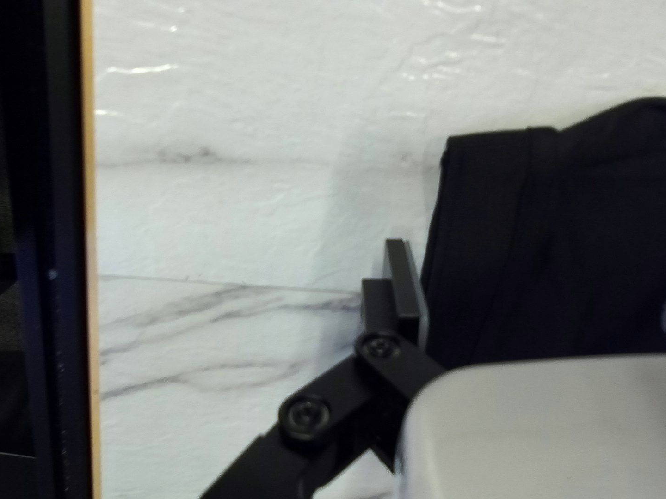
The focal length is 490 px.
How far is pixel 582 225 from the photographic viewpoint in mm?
180

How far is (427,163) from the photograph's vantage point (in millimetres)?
169

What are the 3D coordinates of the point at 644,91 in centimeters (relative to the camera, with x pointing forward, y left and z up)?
(16.9, -10.9, 5.5)

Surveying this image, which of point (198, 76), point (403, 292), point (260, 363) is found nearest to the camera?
point (403, 292)

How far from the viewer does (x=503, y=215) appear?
0.574 feet

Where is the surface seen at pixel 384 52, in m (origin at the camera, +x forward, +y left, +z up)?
(0.149, -0.016, 0.060)

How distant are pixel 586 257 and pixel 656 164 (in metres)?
0.041

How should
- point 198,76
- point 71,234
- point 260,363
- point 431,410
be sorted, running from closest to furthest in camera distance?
point 431,410, point 198,76, point 71,234, point 260,363

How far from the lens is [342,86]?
151mm

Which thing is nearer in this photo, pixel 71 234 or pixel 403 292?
pixel 403 292

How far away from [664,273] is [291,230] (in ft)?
0.475

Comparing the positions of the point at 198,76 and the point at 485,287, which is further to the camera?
the point at 485,287

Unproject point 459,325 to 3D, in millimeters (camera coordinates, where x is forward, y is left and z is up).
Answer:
(192, -50, -30)

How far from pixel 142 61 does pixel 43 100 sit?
34 millimetres

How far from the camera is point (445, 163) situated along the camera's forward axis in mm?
168

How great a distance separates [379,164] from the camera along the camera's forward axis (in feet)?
0.543

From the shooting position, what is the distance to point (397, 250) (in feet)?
0.438

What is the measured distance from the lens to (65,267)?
172 mm

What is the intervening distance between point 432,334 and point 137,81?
0.447ft

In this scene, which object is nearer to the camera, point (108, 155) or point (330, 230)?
point (108, 155)

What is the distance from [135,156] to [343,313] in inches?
3.73

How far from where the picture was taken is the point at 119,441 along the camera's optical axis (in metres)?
0.209
